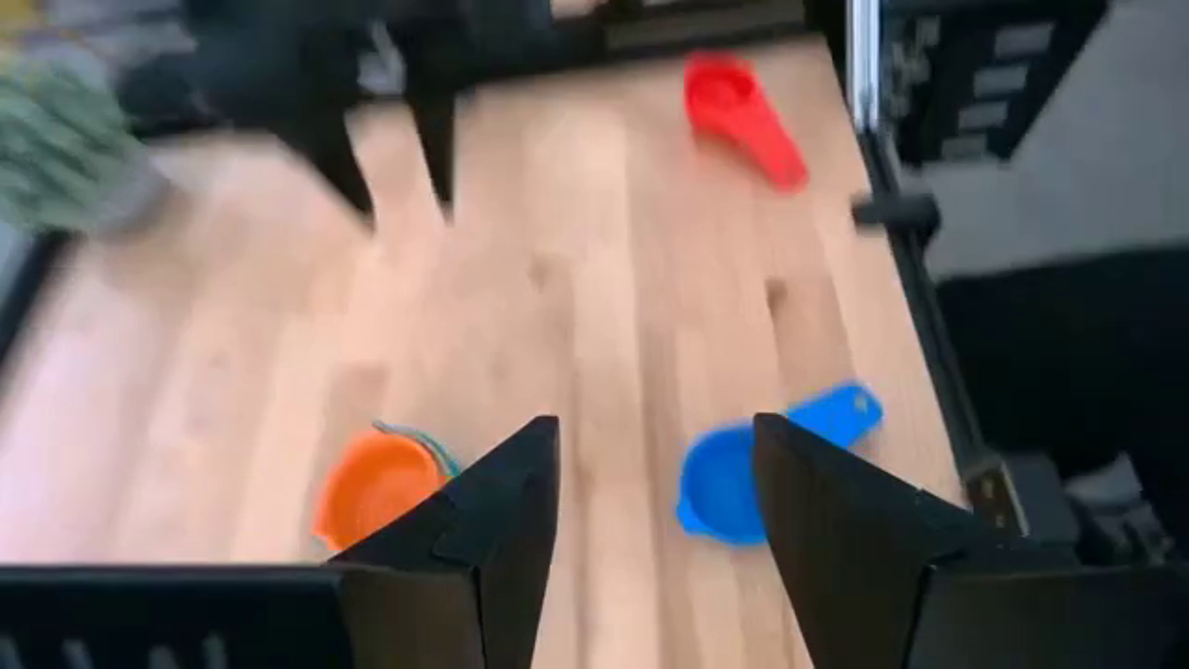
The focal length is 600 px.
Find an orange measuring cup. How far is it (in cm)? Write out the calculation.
Location: (385, 476)
Edge pixels: (315, 521), (423, 446)
Apparent size = √((423 − 315)² + (521 − 446)²) = 131 px
Real size ≈ 7.7 cm
Distance = focal length × real size ÷ apparent size = 600 × 7.7 ÷ 131 = 35.3 cm
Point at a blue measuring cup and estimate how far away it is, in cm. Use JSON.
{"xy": [840, 415], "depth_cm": 35.3}
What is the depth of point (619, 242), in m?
0.470
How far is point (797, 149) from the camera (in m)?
0.470
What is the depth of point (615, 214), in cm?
48.3
